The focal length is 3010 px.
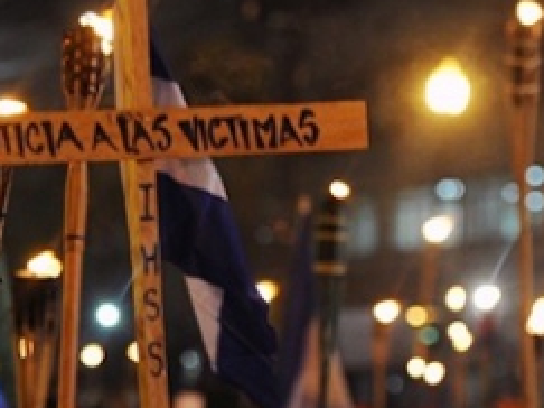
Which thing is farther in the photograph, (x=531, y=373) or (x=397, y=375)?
(x=397, y=375)

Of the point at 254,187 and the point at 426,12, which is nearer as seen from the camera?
the point at 254,187

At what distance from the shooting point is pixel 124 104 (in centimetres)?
635

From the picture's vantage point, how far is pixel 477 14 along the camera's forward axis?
40.5 meters

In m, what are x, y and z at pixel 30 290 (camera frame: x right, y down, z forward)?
(-0.69, 0.25, 8.62)

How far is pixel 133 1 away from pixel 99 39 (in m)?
1.00

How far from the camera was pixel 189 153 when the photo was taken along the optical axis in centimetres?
609

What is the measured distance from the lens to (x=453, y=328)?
70.3ft

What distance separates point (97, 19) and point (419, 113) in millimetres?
34066

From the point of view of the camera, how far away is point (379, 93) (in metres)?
39.0

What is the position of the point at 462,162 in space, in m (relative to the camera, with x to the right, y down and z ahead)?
(2.93, -0.64, 46.41)

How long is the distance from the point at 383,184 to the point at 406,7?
7662mm

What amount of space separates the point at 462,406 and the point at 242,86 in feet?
8.72

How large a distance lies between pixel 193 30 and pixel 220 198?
37.3 metres

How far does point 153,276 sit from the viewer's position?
20.3 feet

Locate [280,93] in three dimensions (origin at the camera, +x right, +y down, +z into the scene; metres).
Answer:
(0.07, -0.84, 22.81)

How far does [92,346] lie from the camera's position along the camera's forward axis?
2339 centimetres

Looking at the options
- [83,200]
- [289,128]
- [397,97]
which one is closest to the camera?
[289,128]

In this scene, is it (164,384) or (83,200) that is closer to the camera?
(164,384)

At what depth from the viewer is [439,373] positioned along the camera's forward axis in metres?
29.1

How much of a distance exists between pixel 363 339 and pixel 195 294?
1313 inches

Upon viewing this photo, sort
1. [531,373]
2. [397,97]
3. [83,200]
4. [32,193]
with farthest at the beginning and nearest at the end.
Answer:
[397,97] > [32,193] > [531,373] > [83,200]

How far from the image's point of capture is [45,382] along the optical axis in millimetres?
9154
